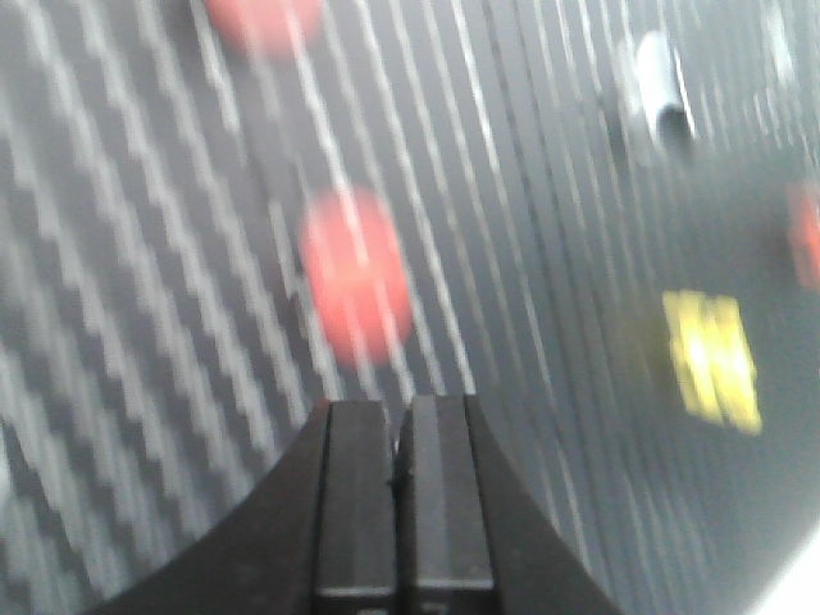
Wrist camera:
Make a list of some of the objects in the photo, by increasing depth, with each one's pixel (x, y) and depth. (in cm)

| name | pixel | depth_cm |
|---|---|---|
| red oval object | [351, 255] | 25.0 |
| white cylindrical object | [665, 108] | 36.0 |

